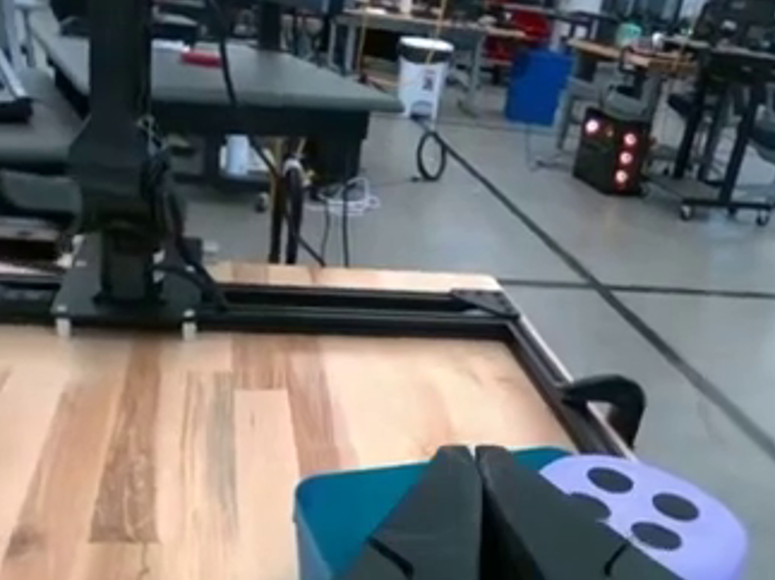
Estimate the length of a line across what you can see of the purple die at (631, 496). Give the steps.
Actual size ≈ 7.4 cm
Opposite edges: (570, 458), (741, 565)
Apparent size = √((741 - 570)² + (565 - 458)²) = 202 px
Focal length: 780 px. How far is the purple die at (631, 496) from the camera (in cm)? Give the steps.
Depth = focal length × actual size / apparent size = 780 × 7.4 / 202 = 28.6 cm
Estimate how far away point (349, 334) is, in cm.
75.9
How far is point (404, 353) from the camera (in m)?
0.741
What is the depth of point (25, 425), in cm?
55.6
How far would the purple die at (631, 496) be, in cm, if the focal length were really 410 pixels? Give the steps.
Depth = focal length × actual size / apparent size = 410 × 7.4 / 202 = 15.0 cm
